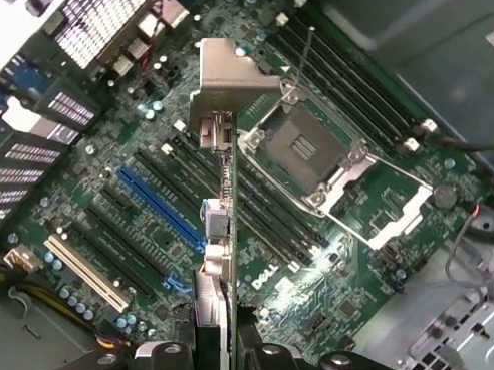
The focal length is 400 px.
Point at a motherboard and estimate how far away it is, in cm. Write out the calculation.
Location: (112, 224)
Edges: (108, 89), (381, 307)
Span in the image = √((381 - 108)² + (307 - 89)²) = 349 px
Real span ≈ 29.4 cm
Depth = focal length · real span / span in the image = 400 · 29.4 / 349 = 33.7 cm
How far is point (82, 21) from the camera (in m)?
0.23
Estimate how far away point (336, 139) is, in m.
0.32
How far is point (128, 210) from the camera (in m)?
0.33
